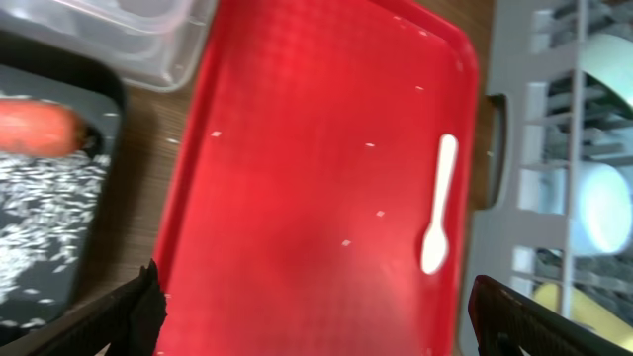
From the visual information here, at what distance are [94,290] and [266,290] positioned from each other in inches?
4.94

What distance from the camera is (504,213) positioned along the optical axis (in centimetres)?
35.4

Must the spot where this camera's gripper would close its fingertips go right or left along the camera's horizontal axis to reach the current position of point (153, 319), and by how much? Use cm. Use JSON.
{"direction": "left", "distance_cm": 4.6}

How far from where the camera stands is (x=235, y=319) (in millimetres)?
261

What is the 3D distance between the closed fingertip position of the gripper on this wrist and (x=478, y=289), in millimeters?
47

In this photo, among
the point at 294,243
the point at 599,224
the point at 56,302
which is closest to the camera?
the point at 56,302

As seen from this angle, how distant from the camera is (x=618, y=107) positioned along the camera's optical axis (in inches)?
14.75

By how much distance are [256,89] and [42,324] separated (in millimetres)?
231

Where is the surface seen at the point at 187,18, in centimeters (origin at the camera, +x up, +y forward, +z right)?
(12.6, 24.9, -10.1)

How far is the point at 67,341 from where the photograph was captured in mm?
61

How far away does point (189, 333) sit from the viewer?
9.71 inches

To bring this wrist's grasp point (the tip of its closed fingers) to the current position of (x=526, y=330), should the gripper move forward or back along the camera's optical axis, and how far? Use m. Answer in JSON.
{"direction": "back", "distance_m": 0.026}

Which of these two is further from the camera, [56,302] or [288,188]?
[288,188]

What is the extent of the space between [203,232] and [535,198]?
0.33 meters

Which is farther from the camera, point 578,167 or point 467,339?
point 467,339

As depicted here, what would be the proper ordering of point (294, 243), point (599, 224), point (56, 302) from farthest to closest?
point (599, 224) > point (294, 243) > point (56, 302)

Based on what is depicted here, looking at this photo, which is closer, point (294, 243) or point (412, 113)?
point (294, 243)

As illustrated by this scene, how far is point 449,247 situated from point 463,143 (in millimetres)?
121

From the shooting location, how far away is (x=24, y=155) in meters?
0.21

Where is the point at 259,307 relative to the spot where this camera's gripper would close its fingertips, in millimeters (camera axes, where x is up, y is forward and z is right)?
(-74, 175, -47)

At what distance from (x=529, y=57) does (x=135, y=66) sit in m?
0.41

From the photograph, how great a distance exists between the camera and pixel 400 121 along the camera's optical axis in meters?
0.35

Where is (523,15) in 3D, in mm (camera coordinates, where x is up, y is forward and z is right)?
(203, 393, 256)

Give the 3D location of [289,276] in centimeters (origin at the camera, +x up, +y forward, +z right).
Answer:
(-8.6, 28.2, -2.4)

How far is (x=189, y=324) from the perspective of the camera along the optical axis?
24.7 cm

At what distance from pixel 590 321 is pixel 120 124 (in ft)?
1.56

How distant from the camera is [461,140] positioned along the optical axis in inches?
14.77
